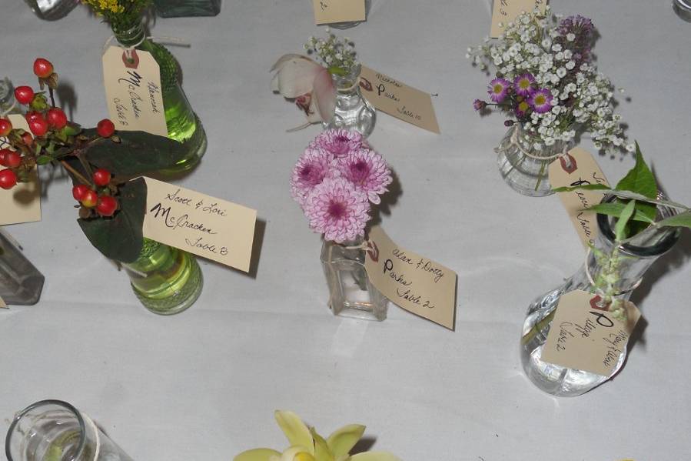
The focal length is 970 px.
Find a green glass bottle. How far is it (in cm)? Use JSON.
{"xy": [171, 97], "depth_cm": 70.3}
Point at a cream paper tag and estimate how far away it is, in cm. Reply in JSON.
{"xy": [199, 224], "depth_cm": 61.9}
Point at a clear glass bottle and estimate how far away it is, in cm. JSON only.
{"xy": [580, 280], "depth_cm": 58.2}
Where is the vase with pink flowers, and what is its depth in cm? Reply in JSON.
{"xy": [343, 214], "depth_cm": 54.8}
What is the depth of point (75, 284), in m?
0.702
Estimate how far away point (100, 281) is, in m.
0.702
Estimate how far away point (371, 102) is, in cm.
72.4
